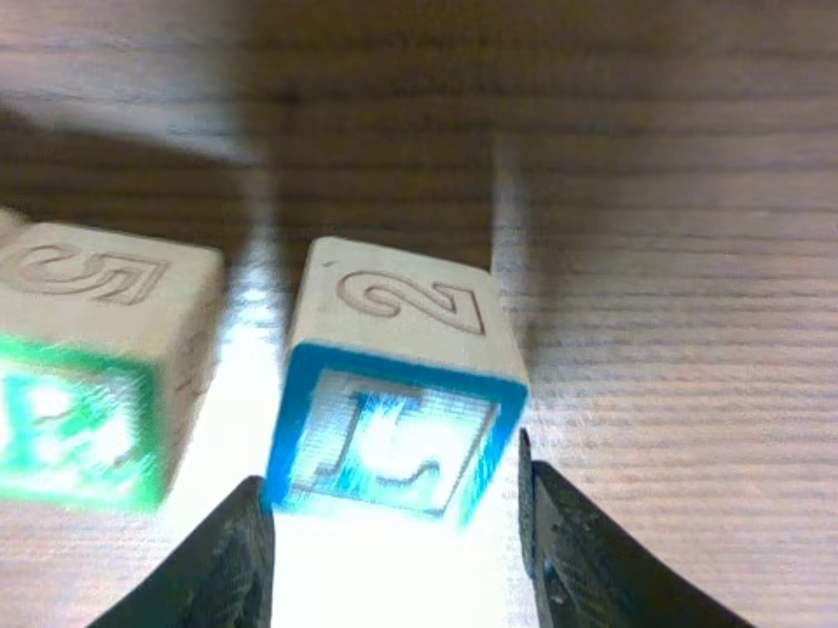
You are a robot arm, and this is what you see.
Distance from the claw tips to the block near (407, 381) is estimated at 1.4 inches.
